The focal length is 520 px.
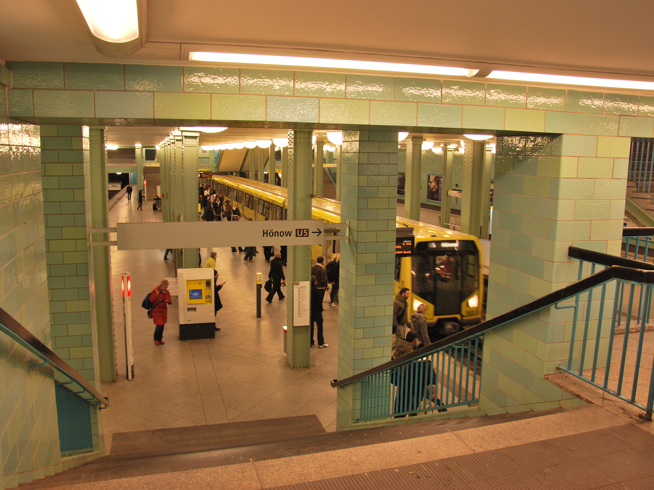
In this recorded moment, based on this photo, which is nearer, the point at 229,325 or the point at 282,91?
the point at 282,91

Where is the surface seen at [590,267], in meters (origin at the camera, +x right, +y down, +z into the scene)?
(2.18, 0.19, 4.30)

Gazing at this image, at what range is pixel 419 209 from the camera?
56.9ft

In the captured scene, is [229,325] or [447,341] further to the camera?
[229,325]

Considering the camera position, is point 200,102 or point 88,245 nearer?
point 200,102

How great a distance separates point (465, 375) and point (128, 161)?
46.3 m

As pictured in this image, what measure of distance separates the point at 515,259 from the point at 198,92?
121 inches

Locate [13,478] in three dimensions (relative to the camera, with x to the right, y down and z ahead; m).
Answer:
(-1.75, 1.31, 2.86)

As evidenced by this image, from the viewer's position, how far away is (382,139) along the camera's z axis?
580 cm

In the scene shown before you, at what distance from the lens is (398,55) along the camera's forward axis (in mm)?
3201

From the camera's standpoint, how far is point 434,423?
14.7 feet

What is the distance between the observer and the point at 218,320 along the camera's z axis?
1117 cm

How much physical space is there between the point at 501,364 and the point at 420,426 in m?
1.00

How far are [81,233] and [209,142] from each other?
17447mm

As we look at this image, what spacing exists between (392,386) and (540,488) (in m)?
3.76

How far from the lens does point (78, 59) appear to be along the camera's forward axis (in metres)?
3.33

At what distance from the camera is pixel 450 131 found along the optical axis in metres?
4.86

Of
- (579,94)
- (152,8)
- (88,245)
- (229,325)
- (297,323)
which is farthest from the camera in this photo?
(229,325)

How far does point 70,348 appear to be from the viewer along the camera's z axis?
5.78 m

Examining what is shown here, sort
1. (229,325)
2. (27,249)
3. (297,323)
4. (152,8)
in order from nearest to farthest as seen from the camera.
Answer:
(152,8) → (27,249) → (297,323) → (229,325)

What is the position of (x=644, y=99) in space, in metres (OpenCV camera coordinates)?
(2.74, -1.25, 4.49)

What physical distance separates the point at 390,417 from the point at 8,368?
4.28m

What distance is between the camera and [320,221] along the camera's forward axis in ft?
17.6
